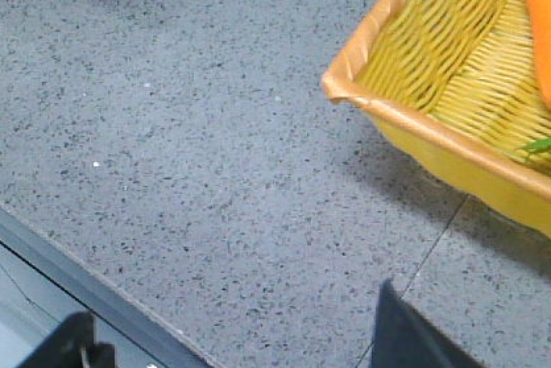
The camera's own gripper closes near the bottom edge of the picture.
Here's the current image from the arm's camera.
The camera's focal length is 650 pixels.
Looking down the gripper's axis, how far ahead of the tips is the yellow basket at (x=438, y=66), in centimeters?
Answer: roughly 25.4 centimeters
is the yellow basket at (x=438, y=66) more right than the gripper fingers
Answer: yes
